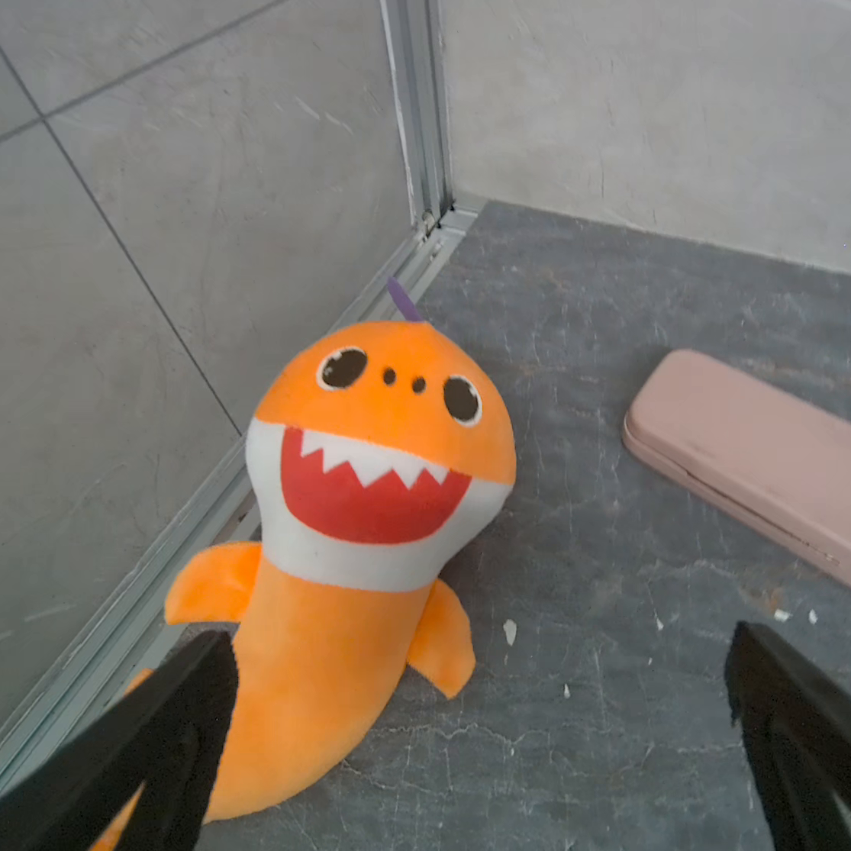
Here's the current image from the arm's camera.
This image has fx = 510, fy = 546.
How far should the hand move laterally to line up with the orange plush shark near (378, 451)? 4.0 cm left.
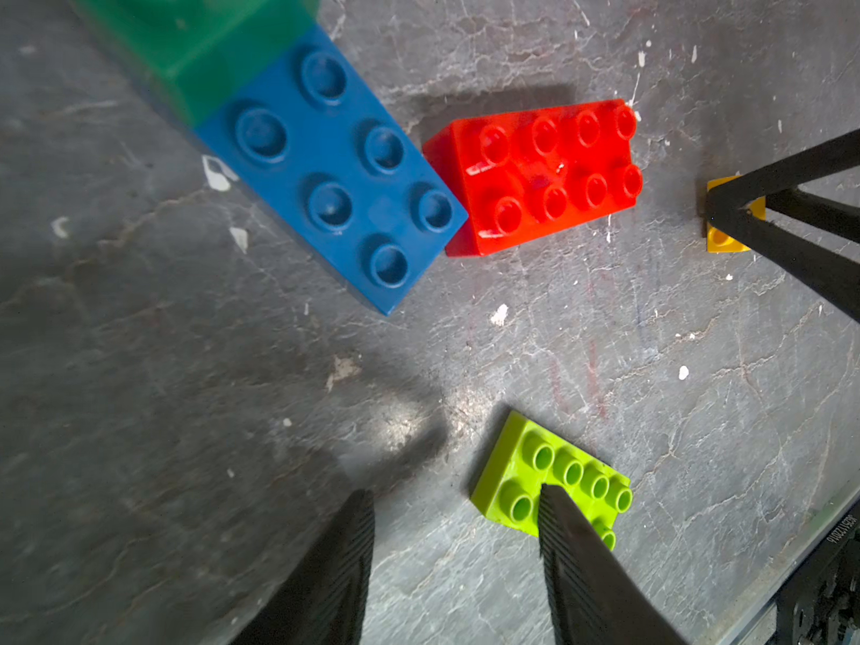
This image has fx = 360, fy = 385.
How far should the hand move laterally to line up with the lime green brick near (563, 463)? 3.6 cm right.
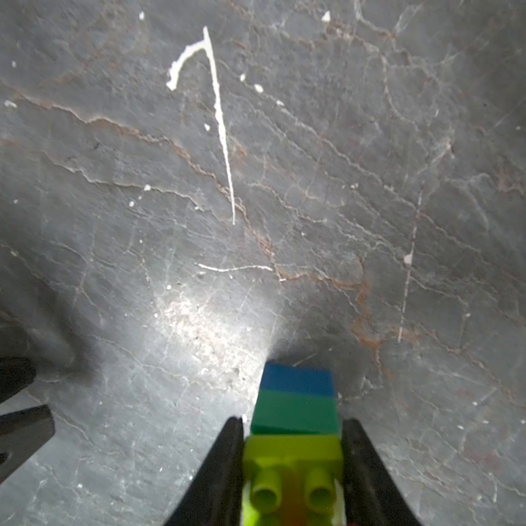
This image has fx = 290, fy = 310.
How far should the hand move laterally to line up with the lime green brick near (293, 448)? 0.2 cm left.
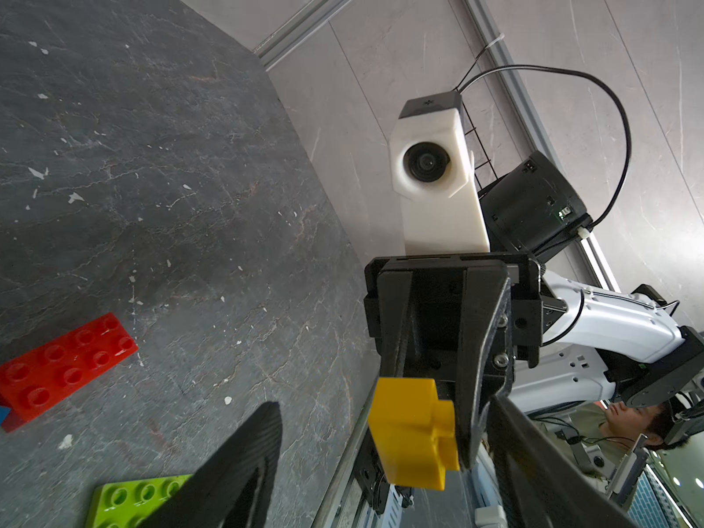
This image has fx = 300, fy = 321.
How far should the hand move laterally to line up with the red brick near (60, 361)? 19.3 cm left.
